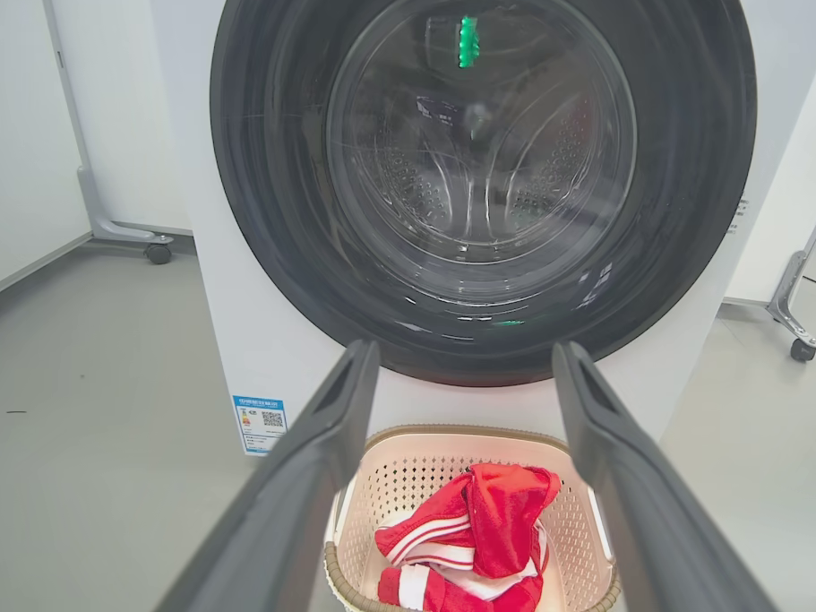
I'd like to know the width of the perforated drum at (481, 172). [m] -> 0.295 m
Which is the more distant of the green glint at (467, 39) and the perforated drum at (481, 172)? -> the perforated drum
